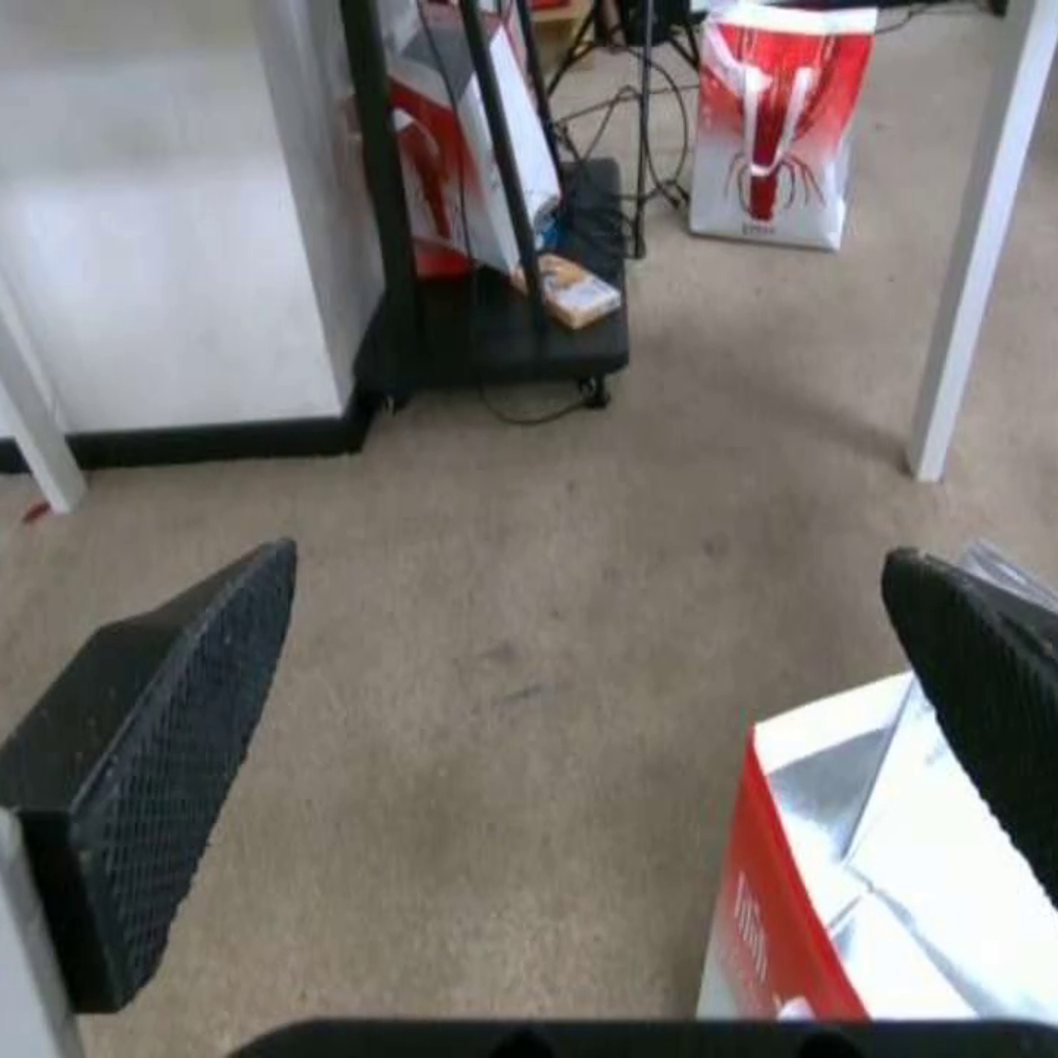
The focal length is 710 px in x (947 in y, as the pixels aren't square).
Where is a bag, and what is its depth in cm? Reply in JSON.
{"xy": [781, 68], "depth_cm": 123.6}
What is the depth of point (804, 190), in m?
1.301
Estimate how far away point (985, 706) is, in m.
0.097
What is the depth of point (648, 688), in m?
0.752
